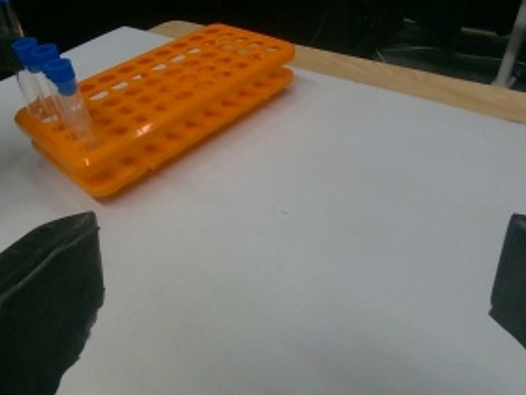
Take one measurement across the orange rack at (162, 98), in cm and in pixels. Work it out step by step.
Real size ≈ 24.1 cm
Edge pixels: (50, 159), (292, 47)
Size in pixels = √((292 - 50)² + (159 - 47)²) = 267 px
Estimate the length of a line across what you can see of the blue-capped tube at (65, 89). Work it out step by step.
Real size ≈ 5.8 cm
Edge pixels: (55, 61), (84, 143)
Size in pixels = √((84 - 55)² + (143 - 61)²) = 87 px
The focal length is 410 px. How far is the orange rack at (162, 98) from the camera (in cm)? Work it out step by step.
Depth = focal length · real size / size in pixels = 410 · 24.1 / 267 = 37.0 cm
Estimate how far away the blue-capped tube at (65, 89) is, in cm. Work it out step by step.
Depth = focal length · real size / size in pixels = 410 · 5.8 / 87 = 27.3 cm
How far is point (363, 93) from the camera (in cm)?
41.4
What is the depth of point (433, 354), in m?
0.212
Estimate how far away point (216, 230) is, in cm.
29.3
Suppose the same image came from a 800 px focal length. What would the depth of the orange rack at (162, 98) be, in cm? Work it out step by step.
Depth = focal length · real size / size in pixels = 800 · 24.1 / 267 = 72.2 cm
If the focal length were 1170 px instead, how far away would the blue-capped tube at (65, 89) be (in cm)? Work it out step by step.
Depth = focal length · real size / size in pixels = 1170 · 5.8 / 87 = 78.0 cm
